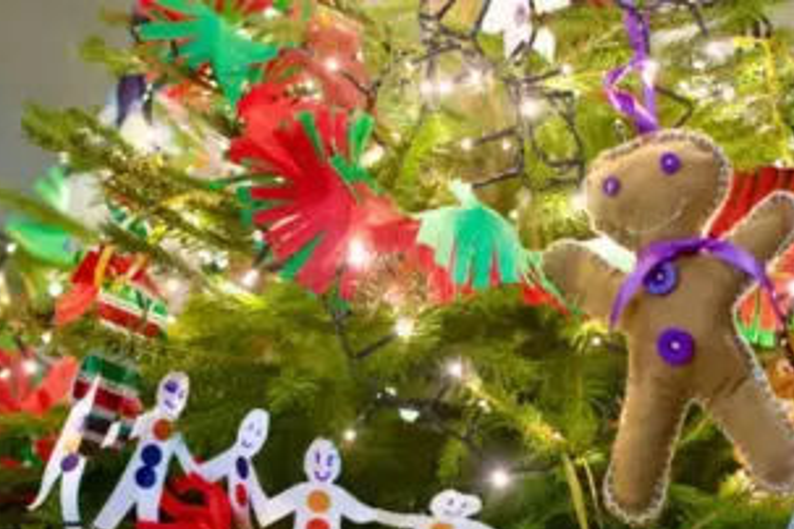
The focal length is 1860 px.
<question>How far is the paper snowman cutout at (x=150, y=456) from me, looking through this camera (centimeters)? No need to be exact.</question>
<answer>~77 cm</answer>
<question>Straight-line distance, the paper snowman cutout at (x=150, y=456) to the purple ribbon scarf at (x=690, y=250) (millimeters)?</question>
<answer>~240 mm</answer>
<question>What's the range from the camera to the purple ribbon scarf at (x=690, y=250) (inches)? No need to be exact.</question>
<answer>~27 in</answer>
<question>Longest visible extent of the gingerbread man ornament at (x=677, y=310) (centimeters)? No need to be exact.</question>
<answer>~14 cm</answer>
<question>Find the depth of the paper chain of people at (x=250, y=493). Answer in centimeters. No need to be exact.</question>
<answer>~74 cm</answer>
